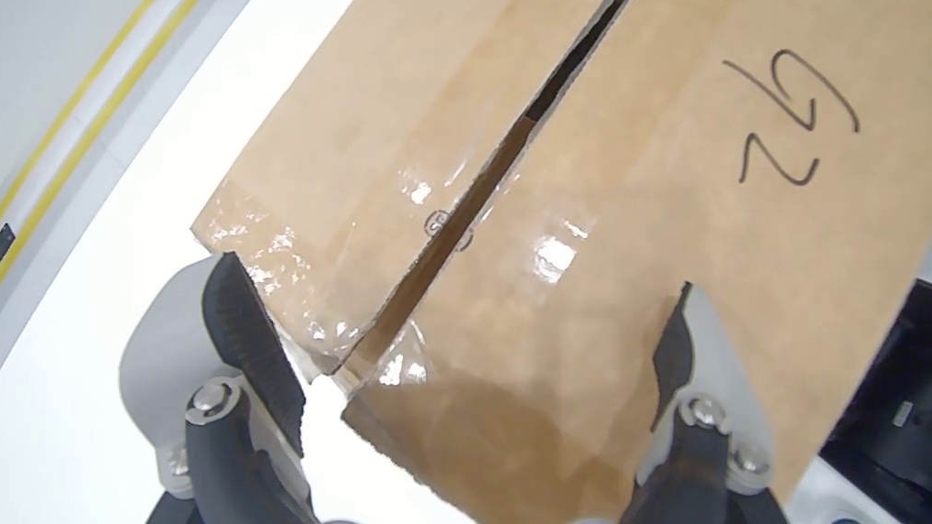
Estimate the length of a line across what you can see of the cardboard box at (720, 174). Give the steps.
True size ≈ 11.8 cm
Endpoints: (577, 77), (903, 299)
Apparent size = √((903 - 577)² + (299 - 77)²) = 394 px
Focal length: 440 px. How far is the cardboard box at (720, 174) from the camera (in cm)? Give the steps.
Depth = focal length · true size / apparent size = 440 · 11.8 / 394 = 13.2 cm
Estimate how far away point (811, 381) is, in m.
0.117
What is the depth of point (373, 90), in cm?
16.6
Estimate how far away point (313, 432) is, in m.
0.331
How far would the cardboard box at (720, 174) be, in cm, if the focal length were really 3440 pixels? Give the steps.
Depth = focal length · true size / apparent size = 3440 · 11.8 / 394 = 103.0 cm
